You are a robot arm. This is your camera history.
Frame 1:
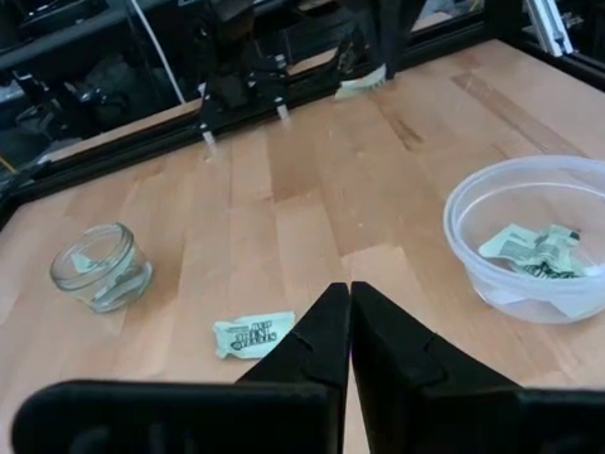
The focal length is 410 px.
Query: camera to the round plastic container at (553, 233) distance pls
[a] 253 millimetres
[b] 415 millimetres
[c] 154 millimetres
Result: a
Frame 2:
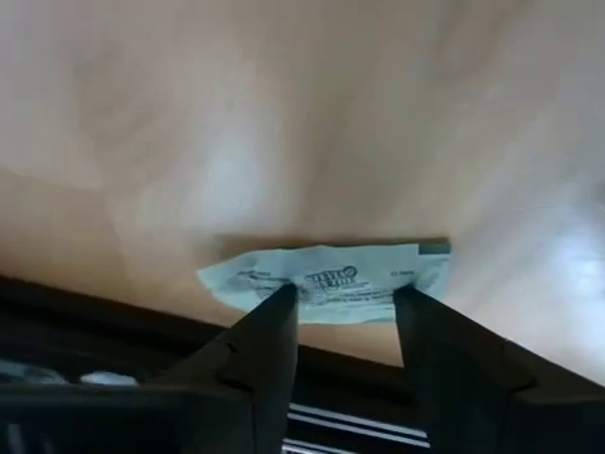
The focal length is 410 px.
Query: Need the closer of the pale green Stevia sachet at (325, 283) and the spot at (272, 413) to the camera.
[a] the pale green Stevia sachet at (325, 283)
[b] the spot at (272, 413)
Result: b
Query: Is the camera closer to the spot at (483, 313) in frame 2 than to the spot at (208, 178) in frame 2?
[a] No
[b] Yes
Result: a
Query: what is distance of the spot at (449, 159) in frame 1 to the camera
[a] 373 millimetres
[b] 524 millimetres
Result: a
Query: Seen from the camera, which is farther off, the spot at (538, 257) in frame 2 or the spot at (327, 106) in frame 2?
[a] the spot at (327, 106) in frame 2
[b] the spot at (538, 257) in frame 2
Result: b
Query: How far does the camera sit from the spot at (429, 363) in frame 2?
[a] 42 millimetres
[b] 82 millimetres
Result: b
